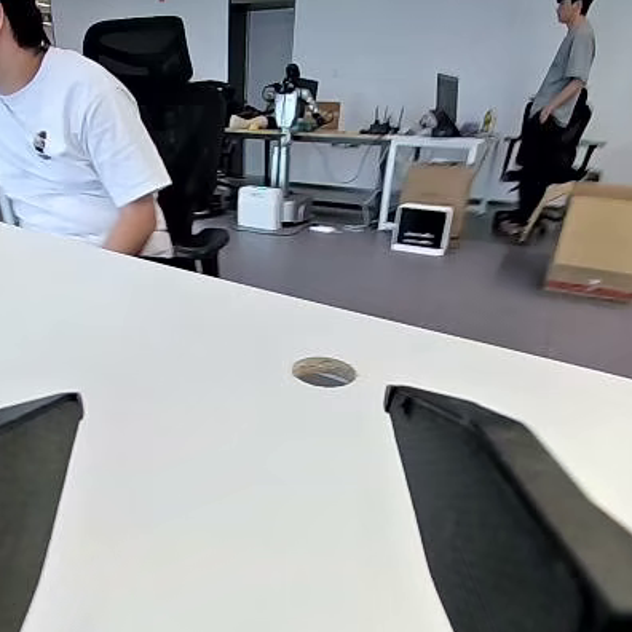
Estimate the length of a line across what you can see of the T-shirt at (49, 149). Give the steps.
Actual size ≈ 35.5 cm
Edge pixels: (2, 191), (123, 87)
Size in the image = √((123 − 2)² + (191 − 87)²) = 160 px
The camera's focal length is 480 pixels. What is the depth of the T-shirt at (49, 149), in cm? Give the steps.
Distance from the camera = focal length × actual size / size in the image = 480 × 35.5 / 160 = 106.5 cm
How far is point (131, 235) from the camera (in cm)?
101.6
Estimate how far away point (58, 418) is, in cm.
9.1
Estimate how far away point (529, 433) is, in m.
0.069
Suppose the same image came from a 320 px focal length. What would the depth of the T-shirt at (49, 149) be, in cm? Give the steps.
Distance from the camera = focal length × actual size / size in the image = 320 × 35.5 / 160 = 71.0 cm
